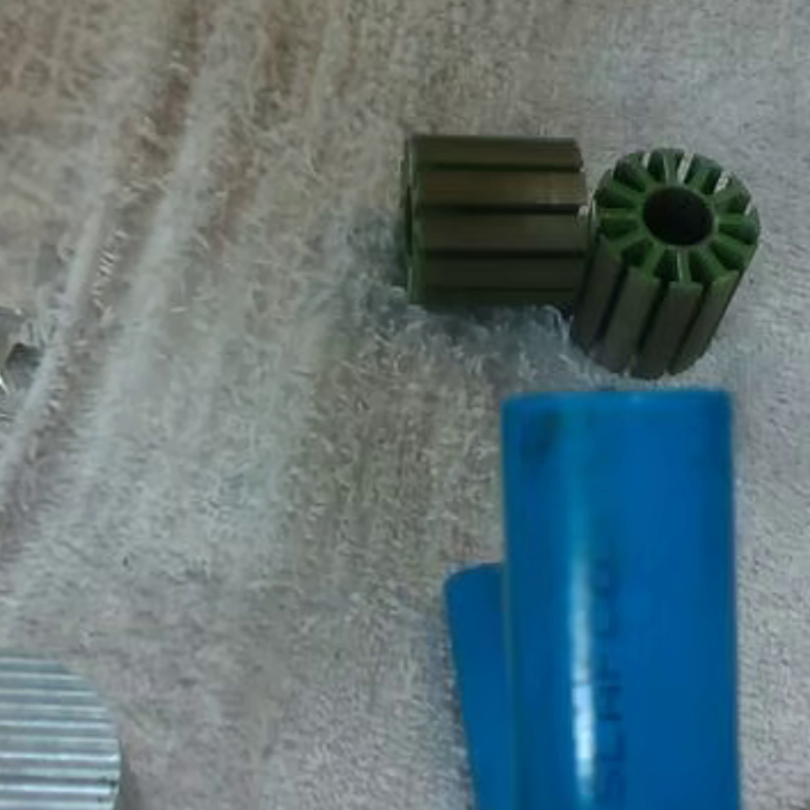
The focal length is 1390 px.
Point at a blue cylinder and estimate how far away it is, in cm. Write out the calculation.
Location: (618, 479)
Edge pixels: (516, 724), (735, 718)
Size in pixels = sqrt((735 - 516)^2 + (724 - 718)^2) = 219 px
Physical size ≈ 1.4 cm
Depth = focal length * physical size / size in pixels = 1390 * 1.4 / 219 = 8.9 cm
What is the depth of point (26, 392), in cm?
31.5
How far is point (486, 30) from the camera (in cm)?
39.1
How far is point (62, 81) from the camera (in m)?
0.357
